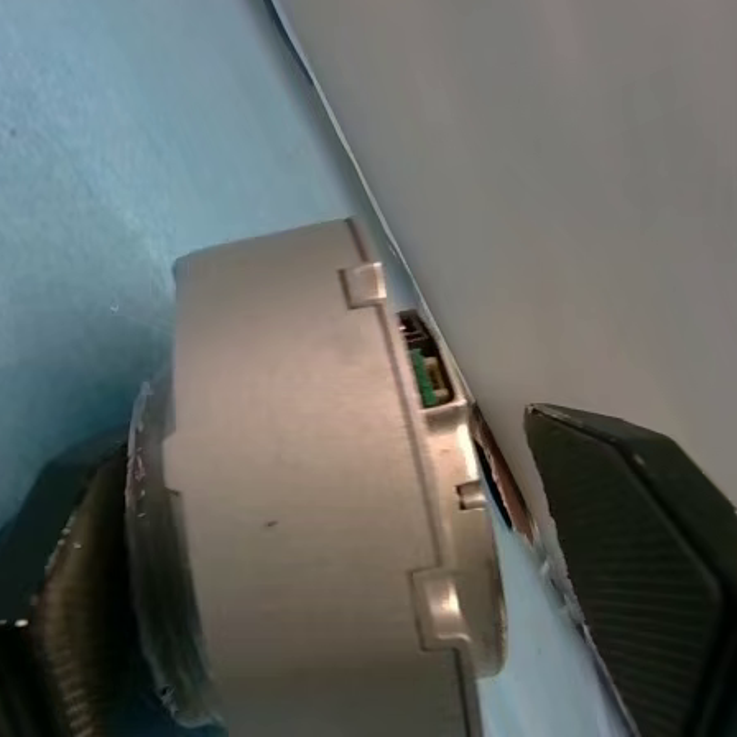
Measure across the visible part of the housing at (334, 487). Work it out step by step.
Actual size ≈ 4.5 cm
Edge pixels: (125, 513), (480, 469)
Size in the image = sqrt((480 - 125)^2 + (513 - 469)^2) = 358 px
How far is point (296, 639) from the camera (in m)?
0.07
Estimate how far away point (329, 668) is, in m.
0.07
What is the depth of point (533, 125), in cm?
47.7
